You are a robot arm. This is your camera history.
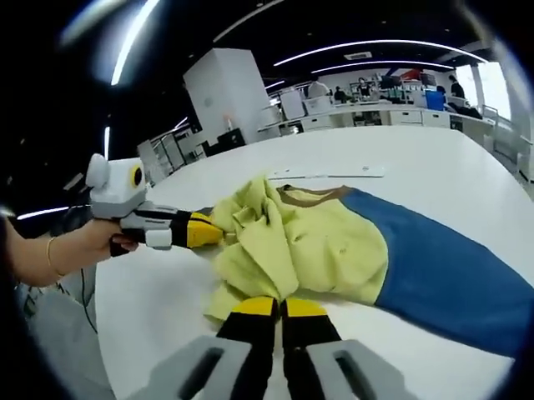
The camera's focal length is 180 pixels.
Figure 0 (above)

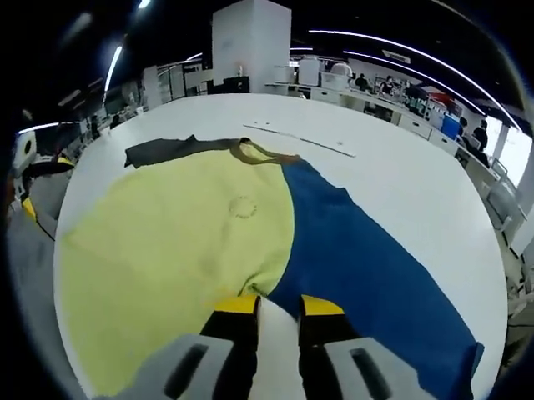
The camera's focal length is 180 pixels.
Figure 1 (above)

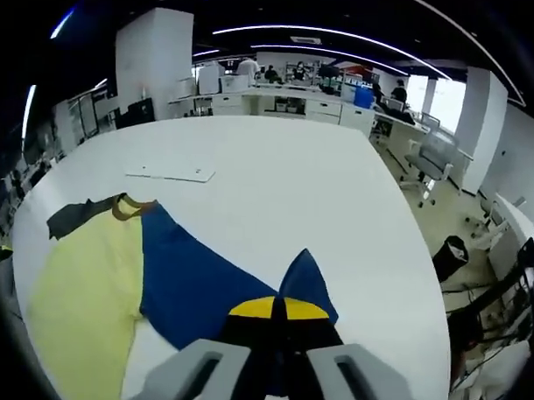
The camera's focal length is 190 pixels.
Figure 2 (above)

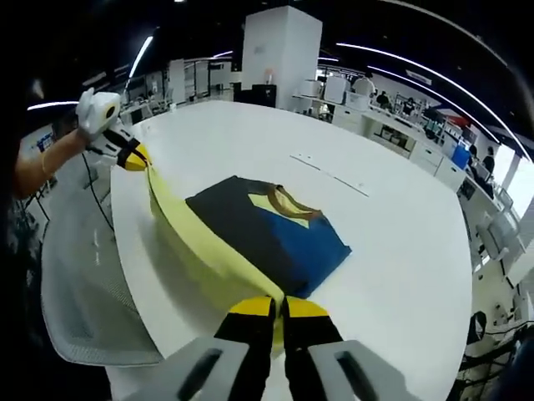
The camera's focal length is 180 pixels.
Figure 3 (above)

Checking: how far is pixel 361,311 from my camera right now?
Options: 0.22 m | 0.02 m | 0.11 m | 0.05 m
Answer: 0.22 m
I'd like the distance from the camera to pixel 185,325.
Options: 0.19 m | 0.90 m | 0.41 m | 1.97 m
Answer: 0.19 m
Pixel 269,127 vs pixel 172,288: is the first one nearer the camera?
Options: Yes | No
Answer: No
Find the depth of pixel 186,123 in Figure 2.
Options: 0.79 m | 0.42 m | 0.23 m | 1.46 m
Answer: 0.79 m
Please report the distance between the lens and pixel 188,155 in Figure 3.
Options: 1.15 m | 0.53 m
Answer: 0.53 m
